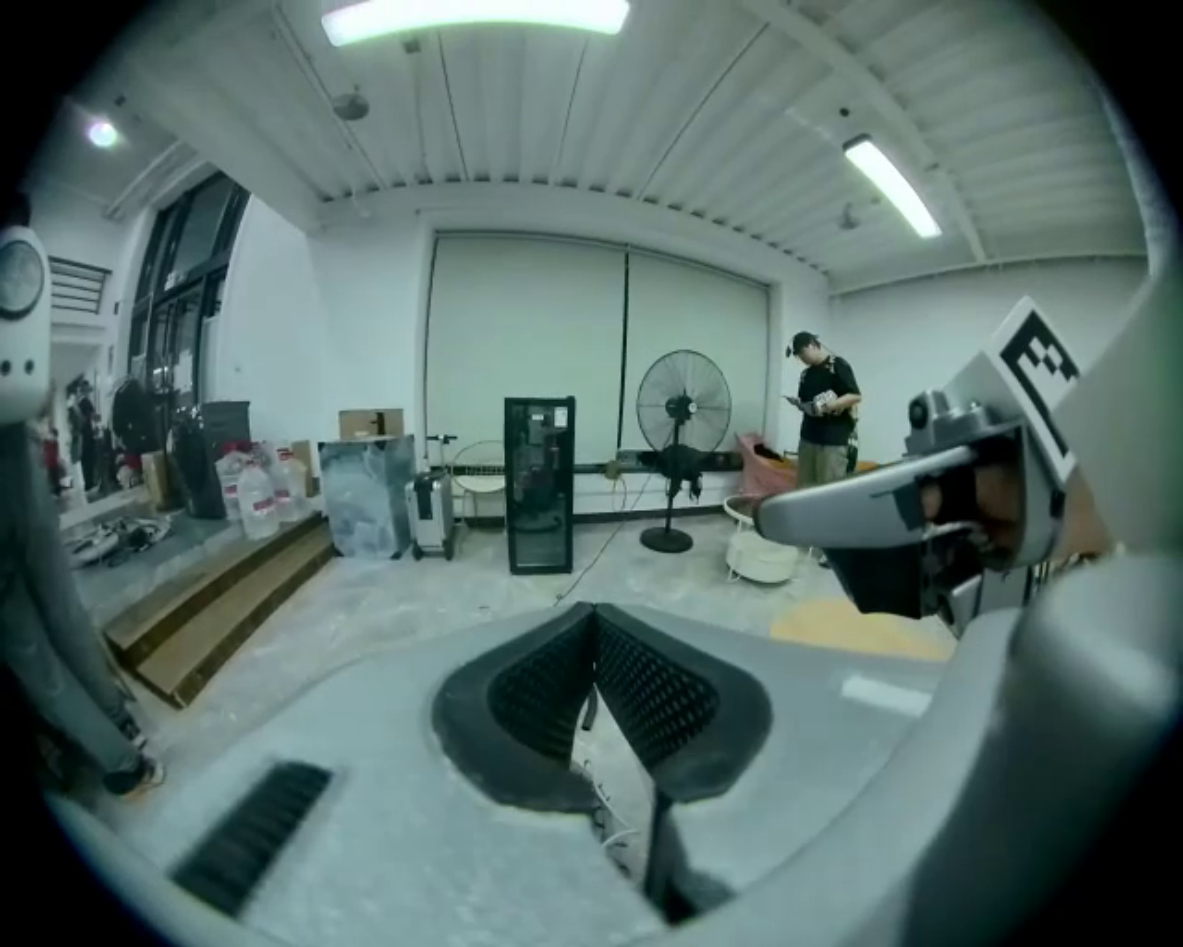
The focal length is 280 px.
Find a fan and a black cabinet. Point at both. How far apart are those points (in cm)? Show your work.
Fan: at (686, 400), depth ~ 192.5 cm
Black cabinet: at (538, 483), depth ~ 156.3 cm
Difference across the image ~ 113.8 cm
Depth difference = 192.5 - 156.3 = 36.2 cm
Distance = sqrt(difference across the image**2 + depth difference**2) = sqrt(113.8**2 + 36.2**2) = 119.4 cm
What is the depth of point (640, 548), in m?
2.023
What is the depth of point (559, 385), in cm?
246.4
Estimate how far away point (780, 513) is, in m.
0.126
